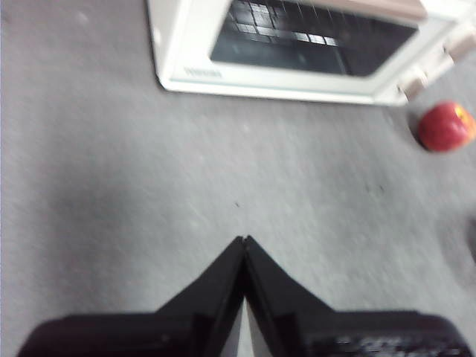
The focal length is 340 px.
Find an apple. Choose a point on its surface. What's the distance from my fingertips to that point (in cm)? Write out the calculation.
Where the fingertips would meet: at (246, 260), depth ~ 12.3 cm
Apple: at (445, 127), depth ~ 49.6 cm
Ahead = object depth - fingertip depth = 49.6 - 12.3 = 37.3 cm
Right of the fingertips ~ 29.4 cm
Down from the fingertips ~ -10.5 cm
Straight-line distance = sqrt(ahead**2 + right**2 + down**2) = sqrt(37.3**2 + 29.4**2 + (-10.5)**2) = 48.6 cm
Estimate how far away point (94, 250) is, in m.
0.303
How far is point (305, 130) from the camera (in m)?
0.462
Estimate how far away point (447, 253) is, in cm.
45.6
